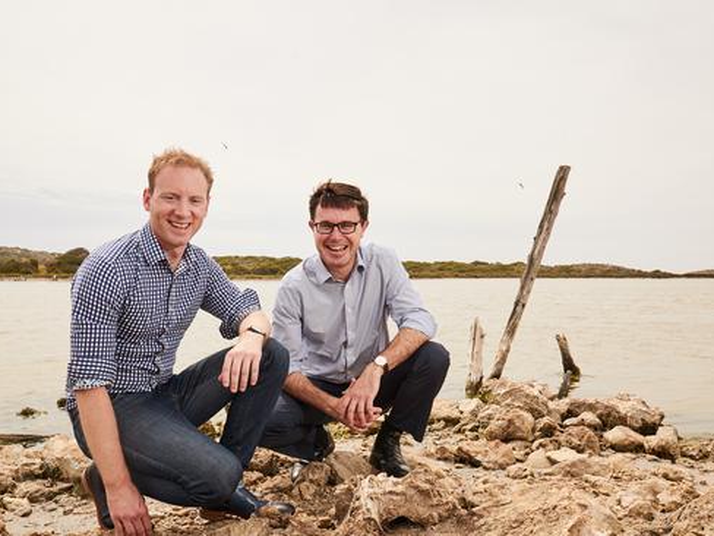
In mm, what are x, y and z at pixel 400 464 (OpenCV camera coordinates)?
(308, 1416, 4504)

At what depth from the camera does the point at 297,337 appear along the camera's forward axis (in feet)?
14.5

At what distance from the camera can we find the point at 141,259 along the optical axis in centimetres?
313

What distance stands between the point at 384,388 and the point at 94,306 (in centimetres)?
234

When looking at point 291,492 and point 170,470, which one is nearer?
point 170,470

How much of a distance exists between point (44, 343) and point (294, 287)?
14.5 meters

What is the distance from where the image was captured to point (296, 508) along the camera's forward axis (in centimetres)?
378

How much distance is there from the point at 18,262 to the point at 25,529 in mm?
69806

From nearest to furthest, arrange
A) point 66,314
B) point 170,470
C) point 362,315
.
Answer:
point 170,470 < point 362,315 < point 66,314

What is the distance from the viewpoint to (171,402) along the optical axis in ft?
11.4

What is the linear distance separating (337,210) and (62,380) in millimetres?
8901

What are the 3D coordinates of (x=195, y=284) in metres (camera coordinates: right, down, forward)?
(-0.91, 0.09, 3.47)

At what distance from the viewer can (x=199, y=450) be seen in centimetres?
317

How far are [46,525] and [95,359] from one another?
1758mm

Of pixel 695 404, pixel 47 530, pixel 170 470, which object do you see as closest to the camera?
pixel 170 470

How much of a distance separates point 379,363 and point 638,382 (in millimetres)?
8681

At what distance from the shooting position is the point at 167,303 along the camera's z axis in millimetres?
3247

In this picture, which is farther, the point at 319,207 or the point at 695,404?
the point at 695,404

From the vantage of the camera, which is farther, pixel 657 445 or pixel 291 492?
pixel 657 445

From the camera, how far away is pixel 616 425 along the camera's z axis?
688 cm

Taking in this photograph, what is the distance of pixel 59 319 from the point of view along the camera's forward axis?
77.3 ft

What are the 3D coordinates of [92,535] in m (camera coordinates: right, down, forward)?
(-1.46, 1.48, 3.40)

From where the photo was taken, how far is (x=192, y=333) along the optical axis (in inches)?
808
